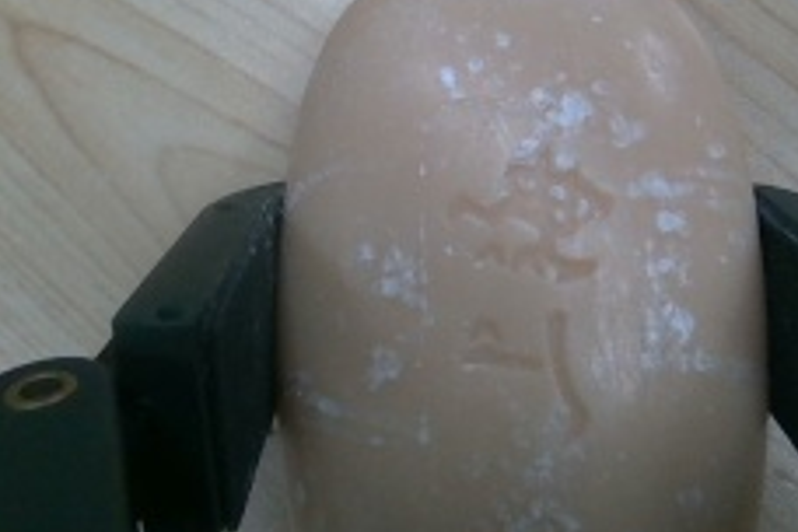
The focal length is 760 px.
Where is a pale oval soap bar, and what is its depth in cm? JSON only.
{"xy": [523, 295], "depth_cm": 6.8}
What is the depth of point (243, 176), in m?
0.111
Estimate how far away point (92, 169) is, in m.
0.111
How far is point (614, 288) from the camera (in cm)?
6.9
